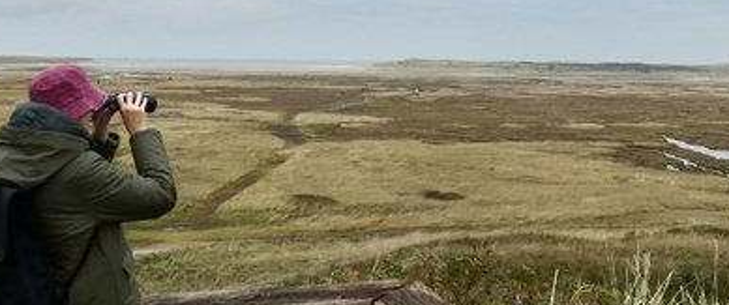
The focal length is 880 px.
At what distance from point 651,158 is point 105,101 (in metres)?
56.3

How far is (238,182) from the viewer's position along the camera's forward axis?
4534cm

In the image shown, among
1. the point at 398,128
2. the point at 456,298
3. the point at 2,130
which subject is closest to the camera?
the point at 2,130

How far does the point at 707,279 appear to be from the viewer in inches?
672

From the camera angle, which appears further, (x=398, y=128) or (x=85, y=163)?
(x=398, y=128)

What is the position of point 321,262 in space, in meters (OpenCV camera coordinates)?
(-1.13, 2.90, 22.88)

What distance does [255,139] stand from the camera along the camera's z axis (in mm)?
62208

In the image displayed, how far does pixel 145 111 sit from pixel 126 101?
124 millimetres

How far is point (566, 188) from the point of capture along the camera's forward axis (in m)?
43.8

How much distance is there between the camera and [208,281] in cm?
2199

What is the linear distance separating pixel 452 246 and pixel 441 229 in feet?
36.7

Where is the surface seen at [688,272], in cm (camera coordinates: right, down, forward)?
(622, 231, 1680)

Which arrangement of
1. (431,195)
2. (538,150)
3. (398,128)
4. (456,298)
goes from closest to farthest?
(456,298) → (431,195) → (538,150) → (398,128)

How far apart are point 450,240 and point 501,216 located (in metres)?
12.6

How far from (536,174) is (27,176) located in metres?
45.7

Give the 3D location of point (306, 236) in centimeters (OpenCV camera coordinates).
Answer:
(-217, 316, 3270)

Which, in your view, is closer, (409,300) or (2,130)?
(2,130)

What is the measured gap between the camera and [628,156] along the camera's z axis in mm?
57365

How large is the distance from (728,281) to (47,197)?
15.4 metres

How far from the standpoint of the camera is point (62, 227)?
12.9 ft

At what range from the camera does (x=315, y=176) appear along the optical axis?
46.0 meters

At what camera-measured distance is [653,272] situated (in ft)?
55.7

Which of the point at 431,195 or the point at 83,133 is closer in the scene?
the point at 83,133
